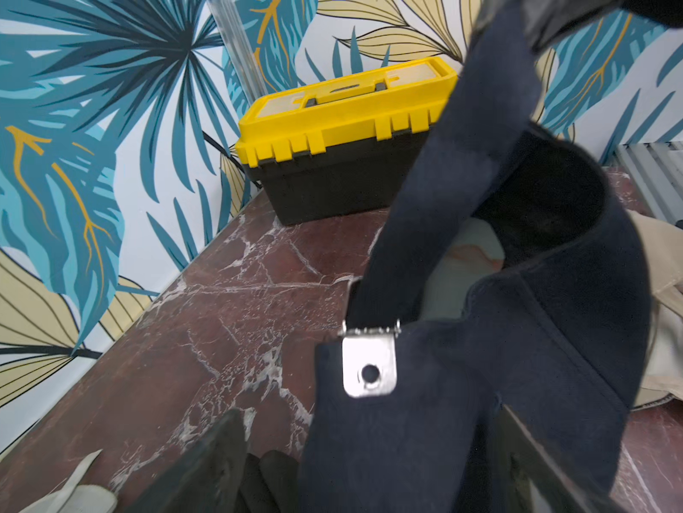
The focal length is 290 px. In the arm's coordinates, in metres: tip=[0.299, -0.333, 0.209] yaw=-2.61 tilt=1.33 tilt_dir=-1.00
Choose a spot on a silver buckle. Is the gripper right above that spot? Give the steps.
Silver buckle: at (370, 364)
Where the gripper would land: (369, 418)
Error right in the image: about 0.005 m
Error up in the image: about 0.004 m
Image right, in the arm's axes = (cos(yaw), sin(yaw)) = (cos(-2.61), sin(-2.61)) = (-0.862, -0.507)
Image up, in the arm's axes = (-sin(yaw), cos(yaw)) = (0.507, -0.862)
Move = error right * image right + error up * image up = 0.005 * (-0.862, -0.507) + 0.004 * (0.507, -0.862) = (-0.002, -0.006) m
New position = tip + move = (0.299, -0.333) + (-0.002, -0.006) = (0.297, -0.339) m
Distance to move = sqrt((-0.002)^2 + (-0.006)^2) = 0.006 m
Lined up (within 0.02 m)? 0.006 < 0.02, so yes
